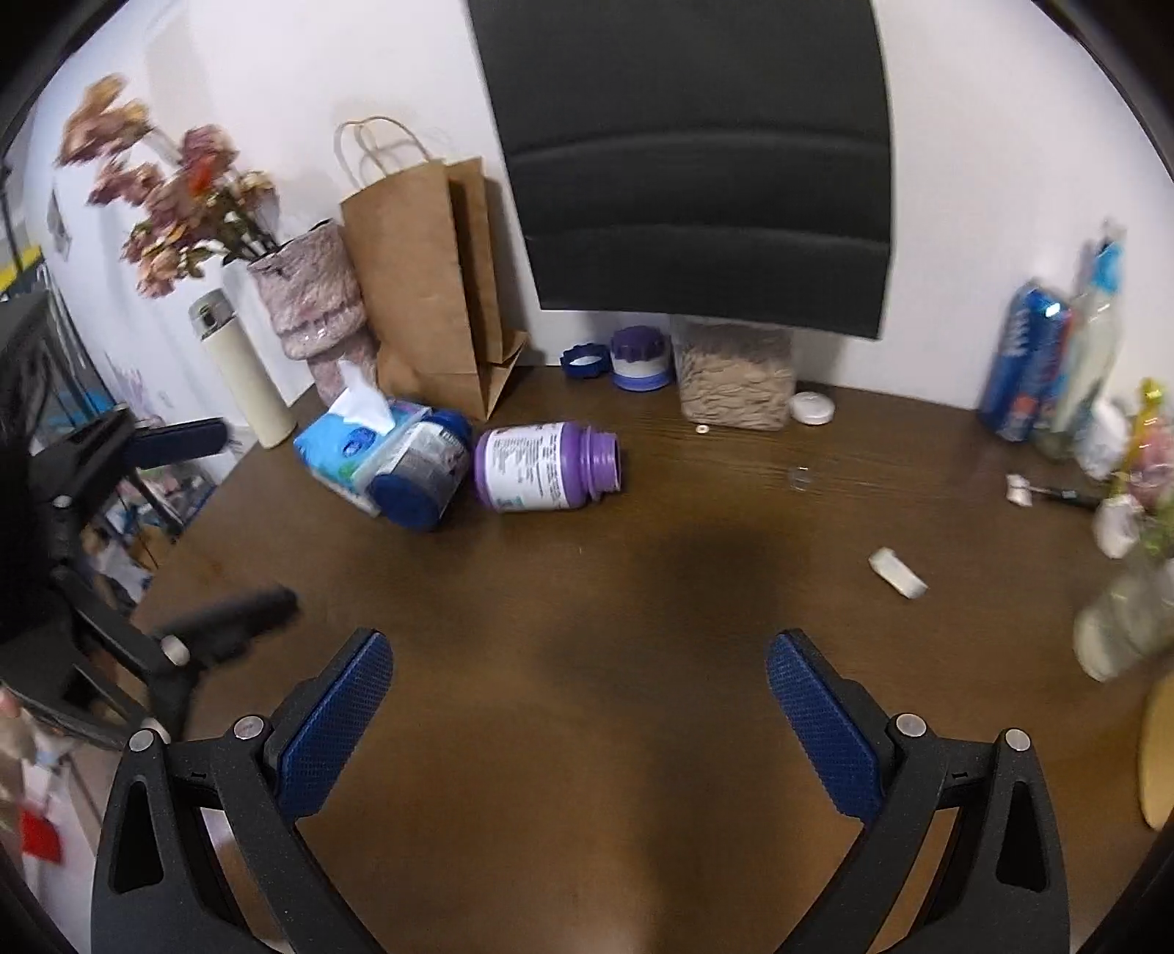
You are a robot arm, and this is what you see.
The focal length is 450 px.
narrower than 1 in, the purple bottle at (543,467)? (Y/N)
N
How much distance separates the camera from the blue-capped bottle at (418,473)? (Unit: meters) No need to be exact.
0.32 m
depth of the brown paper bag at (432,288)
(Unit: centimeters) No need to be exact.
38 cm
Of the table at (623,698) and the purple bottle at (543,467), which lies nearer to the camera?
the table
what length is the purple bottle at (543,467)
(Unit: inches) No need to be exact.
4 in
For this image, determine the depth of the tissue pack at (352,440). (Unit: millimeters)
370 mm
